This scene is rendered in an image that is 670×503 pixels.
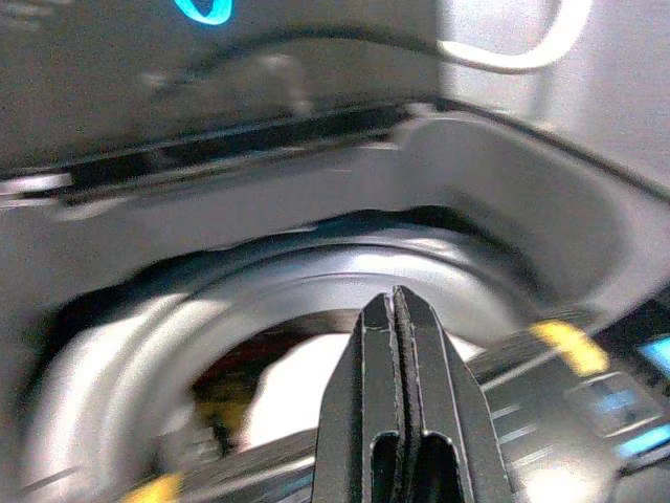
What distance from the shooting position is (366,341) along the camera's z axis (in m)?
0.084

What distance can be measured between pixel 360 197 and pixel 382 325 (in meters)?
0.354

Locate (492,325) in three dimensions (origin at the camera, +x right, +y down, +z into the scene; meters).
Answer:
(0.159, 0.077, 0.432)

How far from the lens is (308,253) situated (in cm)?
47.0

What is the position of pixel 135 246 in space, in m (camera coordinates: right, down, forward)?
(-0.183, -0.002, 0.386)

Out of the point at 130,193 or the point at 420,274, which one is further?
the point at 420,274

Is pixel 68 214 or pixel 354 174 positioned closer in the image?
pixel 68 214

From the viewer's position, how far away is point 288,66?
1.294ft

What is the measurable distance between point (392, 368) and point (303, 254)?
39.5cm

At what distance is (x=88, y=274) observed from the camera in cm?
37.0

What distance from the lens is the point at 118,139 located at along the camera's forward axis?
373 millimetres

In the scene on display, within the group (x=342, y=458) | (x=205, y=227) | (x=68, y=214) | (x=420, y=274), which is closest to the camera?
(x=342, y=458)

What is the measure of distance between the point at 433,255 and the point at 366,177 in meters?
0.116

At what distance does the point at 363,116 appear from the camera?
412mm

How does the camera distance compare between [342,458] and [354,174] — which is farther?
[354,174]

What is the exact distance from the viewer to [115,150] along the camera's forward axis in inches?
14.66

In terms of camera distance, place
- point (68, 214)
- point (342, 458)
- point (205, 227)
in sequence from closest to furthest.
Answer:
point (342, 458)
point (68, 214)
point (205, 227)

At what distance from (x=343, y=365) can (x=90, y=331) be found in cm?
37.2

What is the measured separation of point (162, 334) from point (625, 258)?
387 millimetres

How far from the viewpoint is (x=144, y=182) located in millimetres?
372

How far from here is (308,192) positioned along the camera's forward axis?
417mm

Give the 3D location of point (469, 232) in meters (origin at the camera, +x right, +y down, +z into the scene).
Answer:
(0.138, -0.018, 0.442)

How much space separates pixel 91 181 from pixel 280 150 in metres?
0.165
